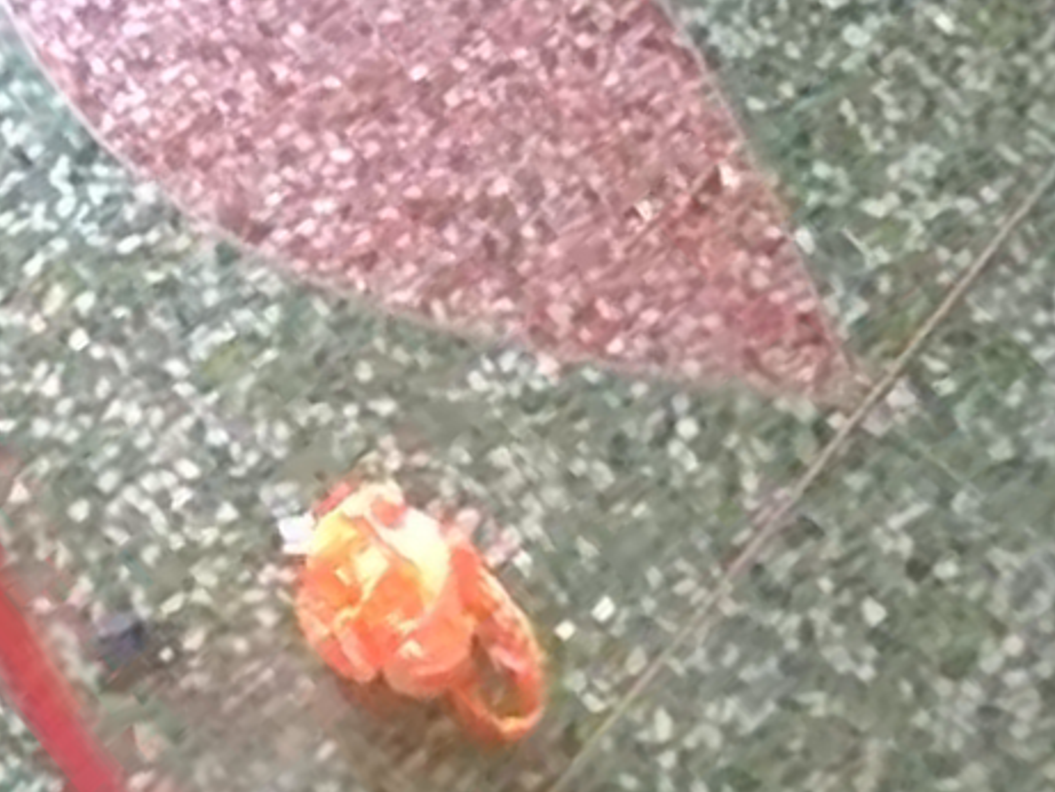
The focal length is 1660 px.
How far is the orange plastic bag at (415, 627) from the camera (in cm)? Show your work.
Endpoints: (311, 511), (531, 731)
Real size ≈ 19.7 cm
Size in pixels = √((531 - 311)² + (731 - 511)²) = 311 px
Depth = focal length · real size / size in pixels = 1660 · 19.7 / 311 = 105.2 cm
